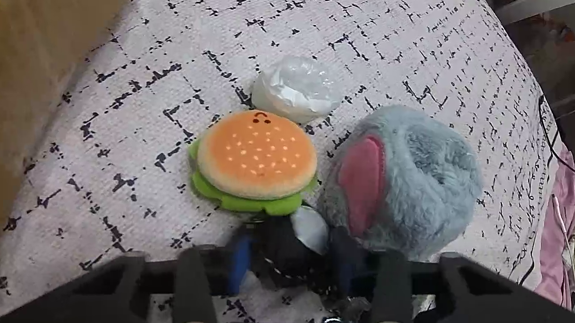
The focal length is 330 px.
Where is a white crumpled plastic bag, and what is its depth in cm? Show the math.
Pixel: (292, 89)
Opposite edges: (259, 74), (340, 103)
Apparent span = sqrt((340 - 259)^2 + (103 - 74)^2) = 86 px
Actual span ≈ 4.5 cm
Depth = focal length * actual span / apparent span = 330 * 4.5 / 86 = 17.3 cm
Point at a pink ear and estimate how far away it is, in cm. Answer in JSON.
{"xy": [363, 185], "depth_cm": 15.8}
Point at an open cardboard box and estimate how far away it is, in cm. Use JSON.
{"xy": [42, 27], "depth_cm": 8.3}
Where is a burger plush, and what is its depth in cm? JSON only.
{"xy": [254, 165], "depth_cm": 14.9}
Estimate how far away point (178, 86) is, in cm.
17.6
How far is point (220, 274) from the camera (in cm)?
9.3
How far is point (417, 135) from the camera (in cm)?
16.0
